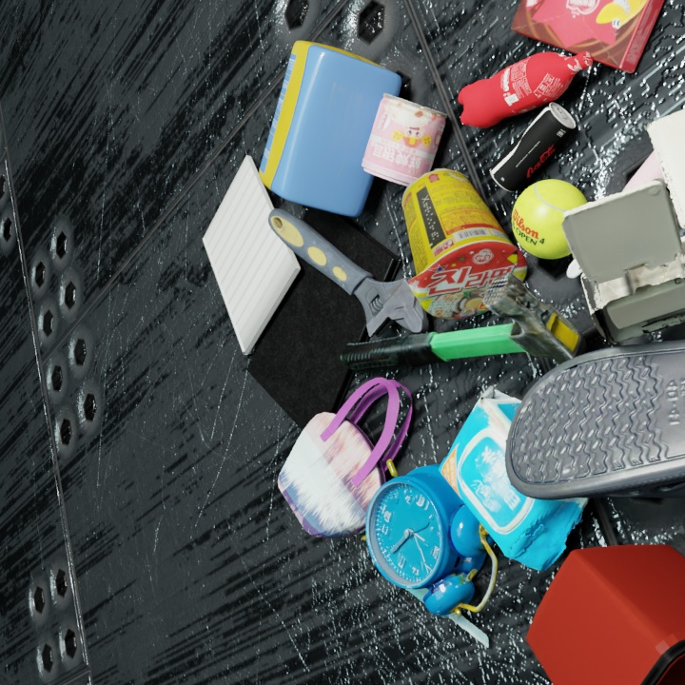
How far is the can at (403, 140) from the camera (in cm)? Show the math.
Edge pixels: (414, 102), (389, 181)
Physical size ≈ 8.1 cm
Apparent size = sqrt((414 - 389)^2 + (181 - 102)^2) = 83 px
Focal length ≈ 870 px
Distance from the camera = focal length * physical size / apparent size = 870 * 8.1 / 83 = 84.9 cm
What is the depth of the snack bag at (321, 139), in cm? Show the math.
Edge pixels: (351, 52), (305, 205)
Physical size ≈ 17.3 cm
Apparent size = sqrt((351 - 305)^2 + (205 - 52)^2) = 160 px
Distance from the camera = focal length * physical size / apparent size = 870 * 17.3 / 160 = 94.1 cm
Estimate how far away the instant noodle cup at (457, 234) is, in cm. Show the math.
Edge pixels: (403, 193), (487, 307)
Physical size ≈ 12.8 cm
Apparent size = sqrt((487 - 403)^2 + (307 - 193)^2) = 142 px
Distance from the camera = focal length * physical size / apparent size = 870 * 12.8 / 142 = 78.4 cm
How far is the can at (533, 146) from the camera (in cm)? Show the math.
Edge pixels: (566, 110), (498, 185)
Physical size ≈ 8.9 cm
Apparent size = sqrt((566 - 498)^2 + (185 - 110)^2) = 101 px
Distance from the camera = focal length * physical size / apparent size = 870 * 8.9 / 101 = 76.7 cm
